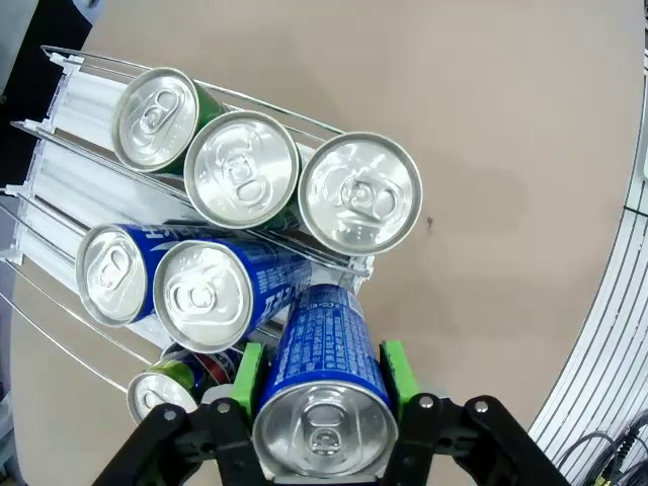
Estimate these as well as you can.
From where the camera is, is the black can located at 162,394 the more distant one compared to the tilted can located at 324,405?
Yes.

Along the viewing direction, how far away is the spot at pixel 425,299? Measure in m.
Somewhere near 0.296 meters.

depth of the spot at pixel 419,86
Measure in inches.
That's 11.1 inches.

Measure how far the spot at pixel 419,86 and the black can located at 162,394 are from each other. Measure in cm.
29.9 centimeters or so.

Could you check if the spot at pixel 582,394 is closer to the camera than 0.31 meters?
No.

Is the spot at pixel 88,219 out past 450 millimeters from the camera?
No.

